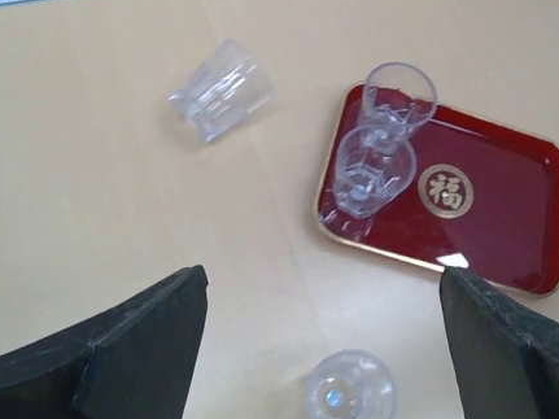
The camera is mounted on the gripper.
Query: If the wrist camera were remounted upside down, on which side of the gold emblem would the gripper show up in its photos, left or right?
Result: Right
Query: If the photo were rotated 360 degrees, which side would the gold emblem end up on, left or right?
Result: Right
